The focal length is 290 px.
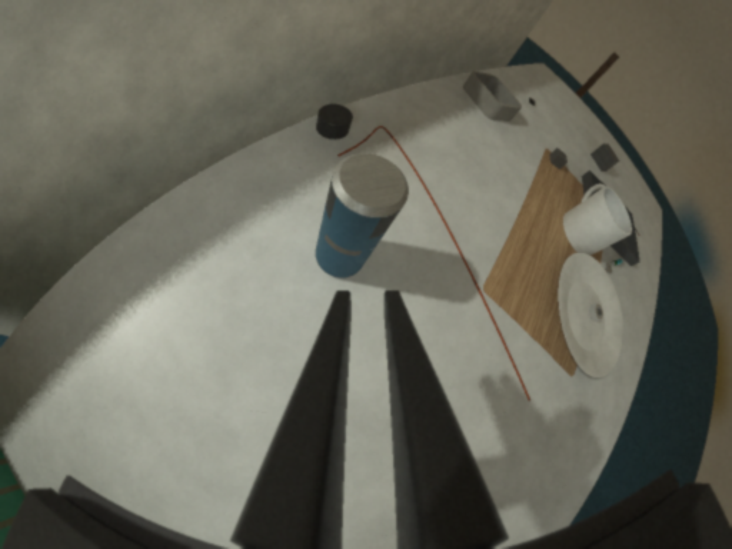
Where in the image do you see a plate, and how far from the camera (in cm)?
[575, 308], 37.0 cm

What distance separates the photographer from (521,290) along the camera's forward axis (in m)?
0.354

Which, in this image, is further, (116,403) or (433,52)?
(433,52)

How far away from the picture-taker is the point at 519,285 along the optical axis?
1.169 ft

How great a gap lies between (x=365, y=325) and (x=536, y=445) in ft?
0.924

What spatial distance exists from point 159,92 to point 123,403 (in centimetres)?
36.3

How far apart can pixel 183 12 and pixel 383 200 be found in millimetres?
322

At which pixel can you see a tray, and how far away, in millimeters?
(488, 100), 449 millimeters

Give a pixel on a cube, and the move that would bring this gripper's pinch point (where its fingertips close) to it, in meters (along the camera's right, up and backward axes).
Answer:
(558, 157), offset (0.385, 0.244, -0.349)

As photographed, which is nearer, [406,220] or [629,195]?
[406,220]

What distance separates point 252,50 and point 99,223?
354 mm

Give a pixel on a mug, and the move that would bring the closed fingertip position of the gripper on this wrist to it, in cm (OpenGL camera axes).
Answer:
(596,220), offset (36.6, 9.6, -24.2)

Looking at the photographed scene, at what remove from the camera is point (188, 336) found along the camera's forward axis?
24.2cm

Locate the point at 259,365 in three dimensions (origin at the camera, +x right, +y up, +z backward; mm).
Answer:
(-100, -85, -252)

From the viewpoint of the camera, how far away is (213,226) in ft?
0.925

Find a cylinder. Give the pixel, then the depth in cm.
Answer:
[333,122], 33.2 cm

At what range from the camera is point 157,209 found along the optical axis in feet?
0.887

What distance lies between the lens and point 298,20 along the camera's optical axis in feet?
0.976

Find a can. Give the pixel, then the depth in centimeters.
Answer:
[358,212], 17.7 centimeters

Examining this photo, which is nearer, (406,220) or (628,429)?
(406,220)

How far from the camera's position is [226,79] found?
12.40 inches

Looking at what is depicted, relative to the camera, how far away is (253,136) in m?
0.464

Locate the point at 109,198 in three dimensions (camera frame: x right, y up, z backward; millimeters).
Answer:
(-387, 115, -309)
